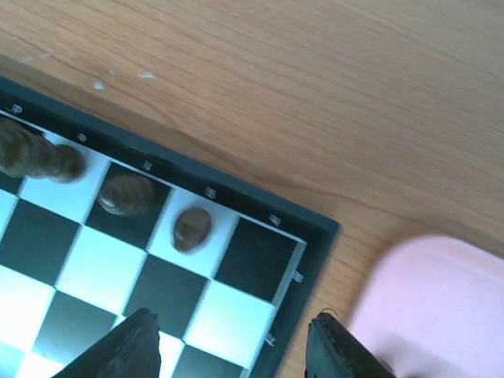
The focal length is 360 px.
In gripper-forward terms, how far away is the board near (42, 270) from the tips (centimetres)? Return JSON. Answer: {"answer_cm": 6.0}
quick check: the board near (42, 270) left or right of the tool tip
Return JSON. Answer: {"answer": "left"}
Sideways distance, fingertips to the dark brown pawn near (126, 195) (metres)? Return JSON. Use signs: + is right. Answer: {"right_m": -0.039}
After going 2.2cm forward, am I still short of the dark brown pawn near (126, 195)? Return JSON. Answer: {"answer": true}
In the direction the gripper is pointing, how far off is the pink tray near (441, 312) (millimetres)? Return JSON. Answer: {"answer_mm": 71}
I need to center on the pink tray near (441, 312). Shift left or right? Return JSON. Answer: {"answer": "right"}
